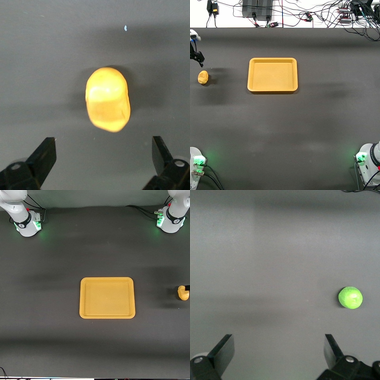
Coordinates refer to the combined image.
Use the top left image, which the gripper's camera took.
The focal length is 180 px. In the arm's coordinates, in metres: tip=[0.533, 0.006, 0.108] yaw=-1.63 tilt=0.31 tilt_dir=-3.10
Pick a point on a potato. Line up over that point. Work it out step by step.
Potato: at (107, 99)
Going straight down, the gripper lands at: (105, 118)
Gap right in the picture ≈ 0.004 m
Gap up in the picture ≈ 0.024 m
Picture right, in the arm's axes = (cos(yaw), sin(yaw)) = (cos(-1.63), sin(-1.63)) = (-0.059, -0.998)
Picture up, in the arm's axes = (-sin(yaw), cos(yaw)) = (0.998, -0.059)
Move = gap right · picture right + gap up · picture up = 0.004 · (-0.059, -0.998) + 0.024 · (0.998, -0.059) = (0.024, -0.005) m
New position = tip + move = (0.533, 0.006) + (0.024, -0.005) = (0.557, 0.001) m
Distance to move = √(0.024² + (-0.005)²) = 0.025 m
Lined up before the move (within 0.02 m)? 0.025 ≥ 0.02, so no
